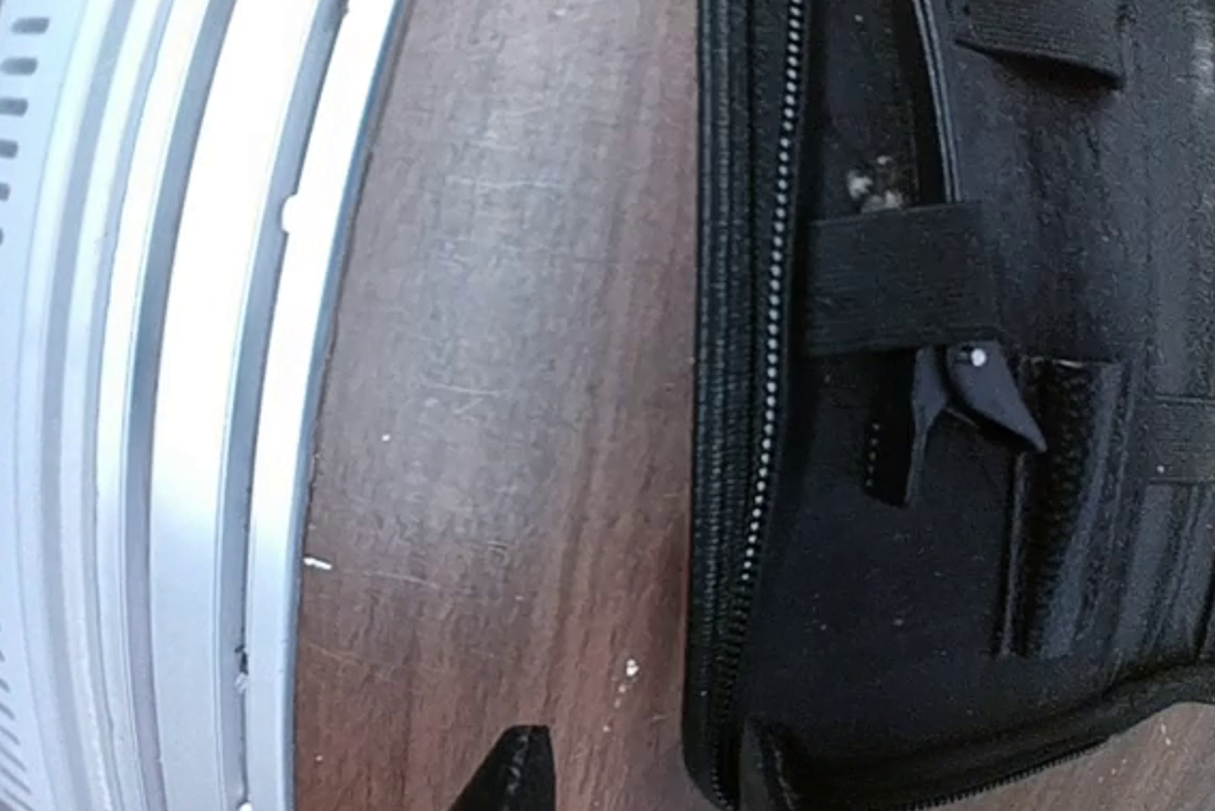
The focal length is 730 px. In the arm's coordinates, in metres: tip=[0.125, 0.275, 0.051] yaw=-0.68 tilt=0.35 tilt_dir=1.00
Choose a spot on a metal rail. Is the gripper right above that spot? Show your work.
Metal rail: pixel (131, 396)
Spot straight below the gripper: (653, 635)
Offset right in the picture ≈ -0.117 m
Offset up in the picture ≈ 0.048 m
Picture right, in the arm's axes = (cos(yaw), sin(yaw)) = (cos(-0.68), sin(-0.68)) = (0.778, -0.629)
Picture up, in the arm's axes = (-sin(yaw), cos(yaw)) = (0.629, 0.778)
Move = offset right · picture right + offset up · picture up = -0.117 · (0.778, -0.629) + 0.048 · (0.629, 0.778) = (-0.061, 0.111) m
Target = tip + move = (0.125, 0.275) + (-0.061, 0.111) = (0.064, 0.386) m
Length of the move = √((-0.061)² + 0.111²) = 0.127 m
Lined up (within 0.02 m)? 0.127 ≥ 0.02, so no
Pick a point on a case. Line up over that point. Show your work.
Case: pixel (1055, 677)
Spot straight below the gripper: (653, 635)
Offset right in the picture ≈ 0.083 m
Offset up in the picture ≈ -0.012 m
Picture right, in the arm's axes = (cos(yaw), sin(yaw)) = (cos(-0.68), sin(-0.68)) = (0.778, -0.629)
Picture up, in the arm's axes = (-sin(yaw), cos(yaw)) = (0.629, 0.778)
Move = offset right · picture right + offset up · picture up = 0.083 · (0.778, -0.629) + (-0.012) · (0.629, 0.778) = (0.057, -0.062) m
Target = tip + move = (0.125, 0.275) + (0.057, -0.062) = (0.182, 0.213) m
Length of the move = √(0.057² + (-0.062)²) = 0.084 m
Lined up already (within 0.02 m)? 0.084 ≥ 0.02, so no
